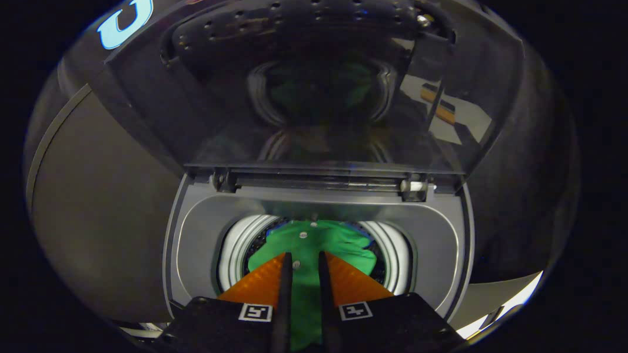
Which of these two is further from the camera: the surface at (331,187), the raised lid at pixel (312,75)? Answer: The surface at (331,187)
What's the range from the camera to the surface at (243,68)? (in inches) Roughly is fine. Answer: Approximately 4 in
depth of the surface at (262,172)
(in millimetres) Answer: Approximately 206 mm
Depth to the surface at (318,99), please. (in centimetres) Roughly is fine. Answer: Approximately 12 cm
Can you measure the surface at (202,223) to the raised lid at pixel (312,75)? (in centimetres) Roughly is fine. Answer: Approximately 24 cm
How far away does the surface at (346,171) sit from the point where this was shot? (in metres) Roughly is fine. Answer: Approximately 0.19 m
